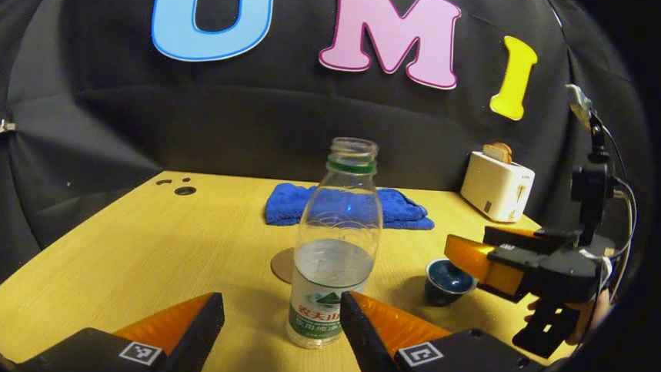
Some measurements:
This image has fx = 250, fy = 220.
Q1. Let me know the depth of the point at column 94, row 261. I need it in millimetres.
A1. 216

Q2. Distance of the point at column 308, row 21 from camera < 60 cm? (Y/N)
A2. Y.

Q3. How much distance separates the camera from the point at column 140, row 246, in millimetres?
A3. 284

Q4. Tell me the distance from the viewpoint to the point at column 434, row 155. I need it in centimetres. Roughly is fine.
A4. 62

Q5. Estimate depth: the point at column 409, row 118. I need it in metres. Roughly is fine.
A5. 0.56

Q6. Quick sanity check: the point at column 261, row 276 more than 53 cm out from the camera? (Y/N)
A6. N.

